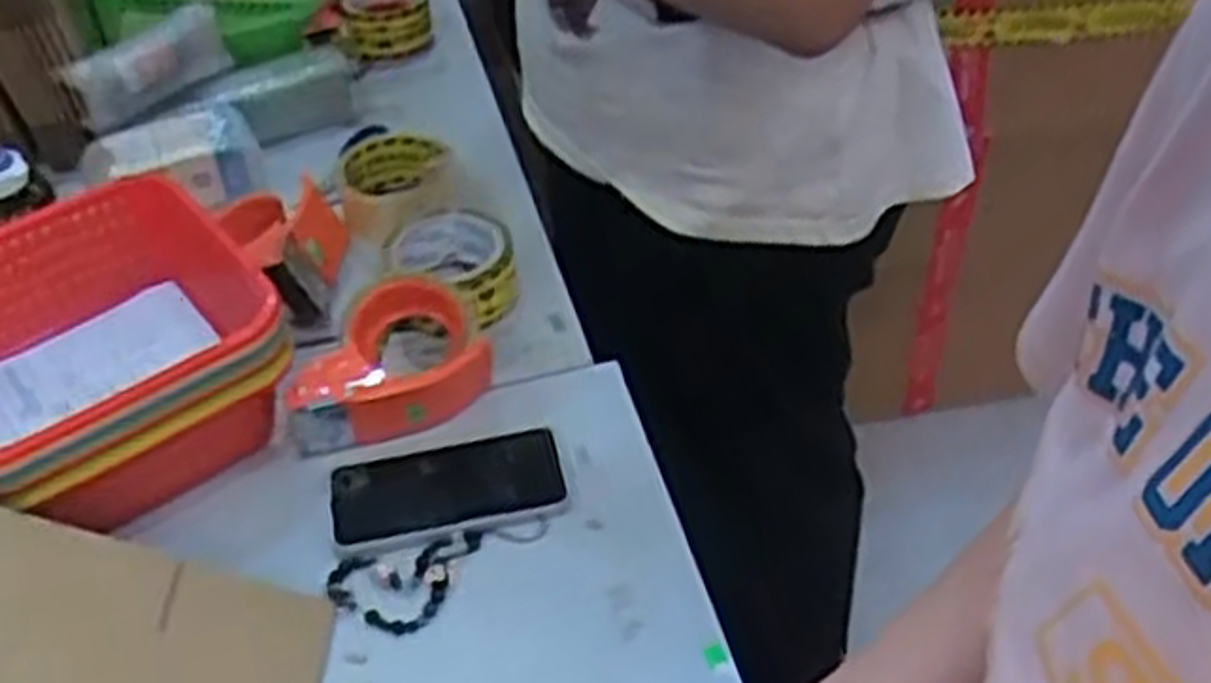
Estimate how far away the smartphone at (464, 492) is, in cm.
85.8
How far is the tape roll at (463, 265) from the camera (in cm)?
99.8
